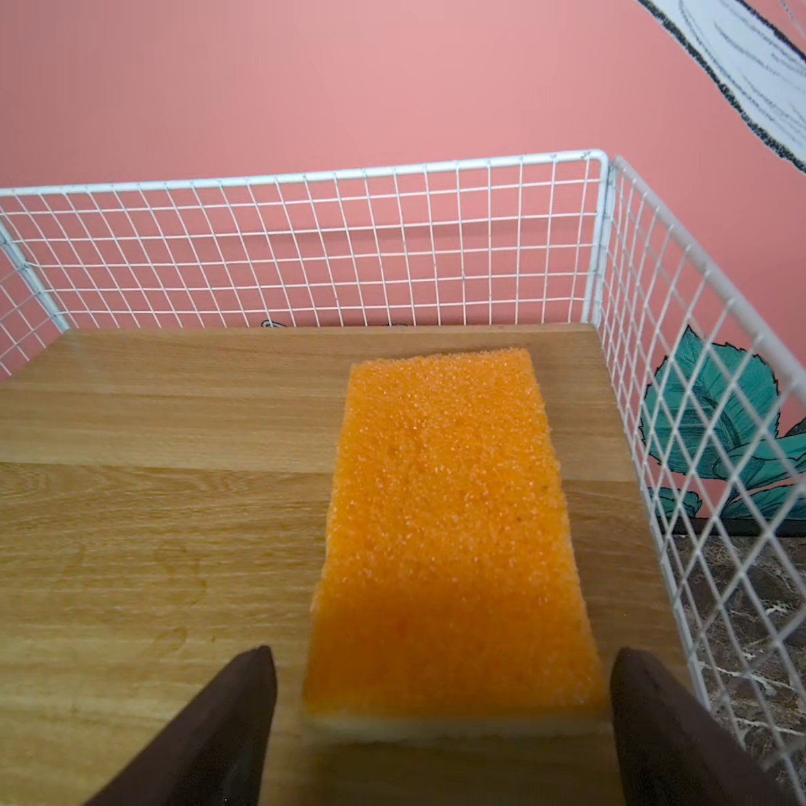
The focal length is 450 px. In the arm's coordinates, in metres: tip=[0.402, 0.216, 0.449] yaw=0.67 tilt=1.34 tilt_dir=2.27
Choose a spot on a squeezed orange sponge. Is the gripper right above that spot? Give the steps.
Squeezed orange sponge: at (451, 639)
Where the gripper would land: (432, 676)
Offset right in the picture ~ 0.004 m
Offset up in the picture ~ 0.006 m
Picture right, in the arm's axes = (cos(yaw), sin(yaw)) = (cos(0.67), sin(0.67)) = (0.784, 0.621)
Picture up, in the arm's axes = (-sin(yaw), cos(yaw)) = (-0.621, 0.784)
Move = offset right * picture right + offset up * picture up = 0.004 * (0.784, 0.621) + 0.006 * (-0.621, 0.784) = (-0.001, 0.007) m
Target = tip + move = (0.402, 0.216) + (-0.001, 0.007) = (0.401, 0.223) m
Length of the move = sqrt((-0.001)**2 + 0.007**2) = 0.007 m
Lined up (within 0.02 m)? 0.007 < 0.02, so yes
